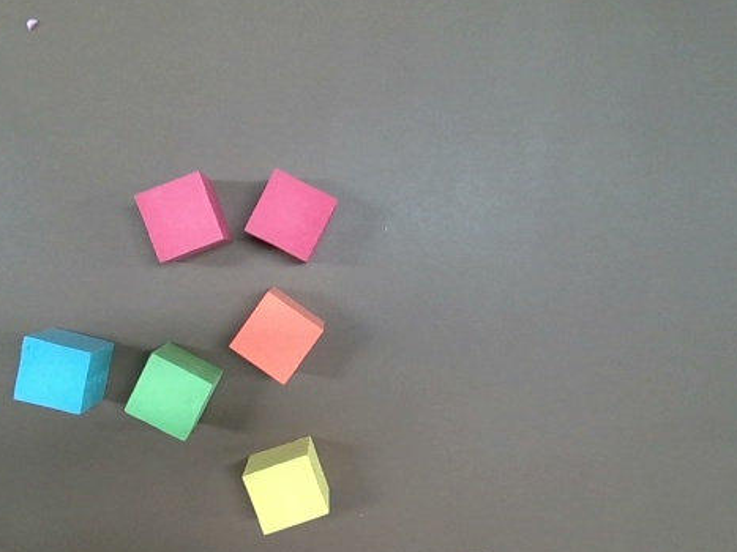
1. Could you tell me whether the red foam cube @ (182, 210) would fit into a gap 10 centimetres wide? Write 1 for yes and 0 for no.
1
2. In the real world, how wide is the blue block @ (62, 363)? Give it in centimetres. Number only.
7.6
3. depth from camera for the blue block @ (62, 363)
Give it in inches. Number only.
20.8
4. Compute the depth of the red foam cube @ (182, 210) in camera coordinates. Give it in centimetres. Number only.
51.0
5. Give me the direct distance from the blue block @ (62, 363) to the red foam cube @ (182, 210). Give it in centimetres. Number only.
17.0
